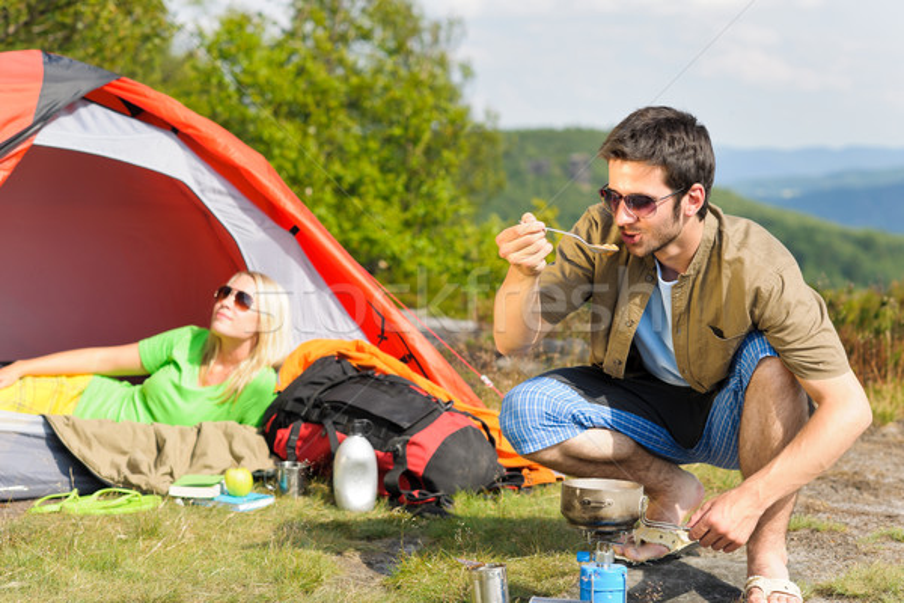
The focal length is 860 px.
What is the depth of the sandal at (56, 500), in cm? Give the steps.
Endpoints: (29, 508), (77, 496)
Actual span ~ 16.0 cm
Span in the image = sqrt((77 - 29)**2 + (508 - 496)**2) = 49 px
Depth = focal length * actual span / span in the image = 860 * 16.0 / 49 = 280.8 cm
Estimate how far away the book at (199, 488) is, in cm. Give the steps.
Endpoints: (169, 487), (223, 487)
Actual span ~ 18.5 cm
Span in the image = 223 - 169 = 54 px
Depth = focal length * actual span / span in the image = 860 * 18.5 / 54 = 294.6 cm
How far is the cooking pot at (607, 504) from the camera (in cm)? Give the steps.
Endpoints: (560, 502), (641, 507)
Actual span ~ 18.5 cm
Span in the image = sqrt((641 - 560)**2 + (507 - 502)**2) = 81 px
Depth = focal length * actual span / span in the image = 860 * 18.5 / 81 = 196.4 cm
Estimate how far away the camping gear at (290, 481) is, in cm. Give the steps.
Endpoints: (290, 460), (290, 496)
Actual span ~ 12.5 cm
Span in the image = 496 - 460 = 36 px
Depth = focal length * actual span / span in the image = 860 * 12.5 / 36 = 298.6 cm
